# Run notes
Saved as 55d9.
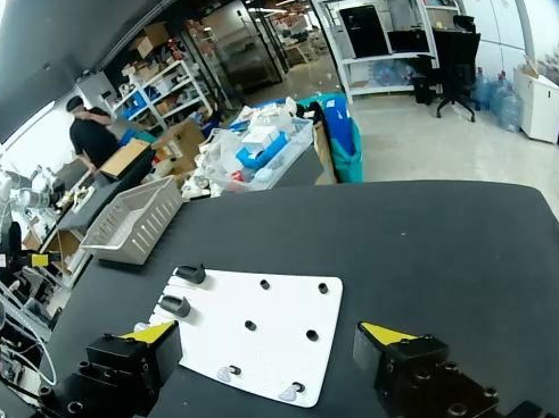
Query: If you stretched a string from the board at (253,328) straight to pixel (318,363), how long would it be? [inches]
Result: 3.6 inches.
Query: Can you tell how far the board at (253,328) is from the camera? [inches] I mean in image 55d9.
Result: 10.5 inches.
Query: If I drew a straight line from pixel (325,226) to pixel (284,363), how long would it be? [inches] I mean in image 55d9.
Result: 8.3 inches.
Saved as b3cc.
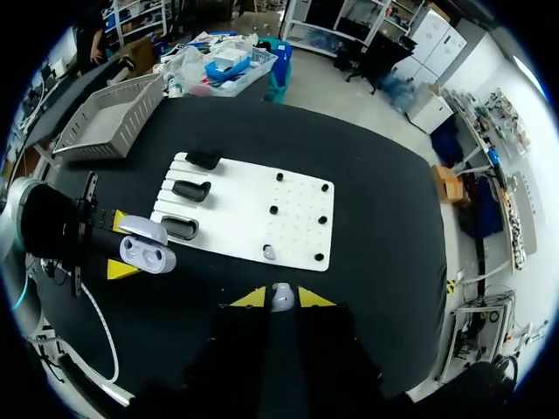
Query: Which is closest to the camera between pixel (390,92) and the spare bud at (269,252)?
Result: The spare bud at (269,252).
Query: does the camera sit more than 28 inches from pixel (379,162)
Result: Nope.
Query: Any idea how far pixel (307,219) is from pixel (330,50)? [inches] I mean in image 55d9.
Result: 127.2 inches.
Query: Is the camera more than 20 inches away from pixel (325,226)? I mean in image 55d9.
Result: Nope.
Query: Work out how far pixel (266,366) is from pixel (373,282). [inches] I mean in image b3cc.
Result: 9.3 inches.
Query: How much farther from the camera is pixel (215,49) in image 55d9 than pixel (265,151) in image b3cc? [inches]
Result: 107.4 inches.
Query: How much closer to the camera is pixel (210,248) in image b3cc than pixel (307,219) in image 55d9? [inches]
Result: 5.3 inches.
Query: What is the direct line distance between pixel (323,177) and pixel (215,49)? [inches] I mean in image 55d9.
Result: 130.7 inches.
